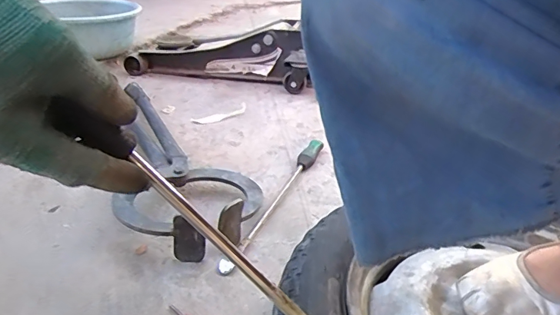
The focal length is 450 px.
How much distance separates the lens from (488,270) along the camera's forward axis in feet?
1.53

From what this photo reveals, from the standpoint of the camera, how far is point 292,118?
3.326ft

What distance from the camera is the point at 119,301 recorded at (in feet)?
1.74

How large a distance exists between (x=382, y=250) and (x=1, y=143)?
0.918 ft

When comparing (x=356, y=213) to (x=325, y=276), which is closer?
(x=356, y=213)

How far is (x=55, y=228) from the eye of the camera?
2.139ft

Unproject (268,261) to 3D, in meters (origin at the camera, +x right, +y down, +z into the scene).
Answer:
(-0.016, 0.139, 0.603)

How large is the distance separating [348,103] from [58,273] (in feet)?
1.52

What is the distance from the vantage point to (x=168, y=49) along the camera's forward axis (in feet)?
4.33

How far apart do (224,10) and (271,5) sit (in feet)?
0.98

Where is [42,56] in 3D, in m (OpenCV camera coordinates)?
(-0.114, -0.049, 0.217)

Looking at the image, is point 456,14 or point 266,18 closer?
point 456,14

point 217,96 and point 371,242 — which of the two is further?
point 217,96

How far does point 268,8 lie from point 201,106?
1448 millimetres

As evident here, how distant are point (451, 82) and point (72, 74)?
209 millimetres

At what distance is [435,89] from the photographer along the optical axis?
0.27 meters

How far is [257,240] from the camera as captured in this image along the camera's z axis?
63.7 centimetres

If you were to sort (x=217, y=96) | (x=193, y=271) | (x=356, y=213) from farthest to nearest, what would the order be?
1. (x=217, y=96)
2. (x=193, y=271)
3. (x=356, y=213)

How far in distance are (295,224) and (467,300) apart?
281 mm

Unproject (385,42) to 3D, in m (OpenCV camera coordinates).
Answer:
(0.062, -0.067, 0.264)

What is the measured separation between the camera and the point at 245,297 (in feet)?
1.78

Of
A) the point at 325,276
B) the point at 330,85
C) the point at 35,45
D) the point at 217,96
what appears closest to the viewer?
the point at 35,45

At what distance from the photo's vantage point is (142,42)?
158.1 cm
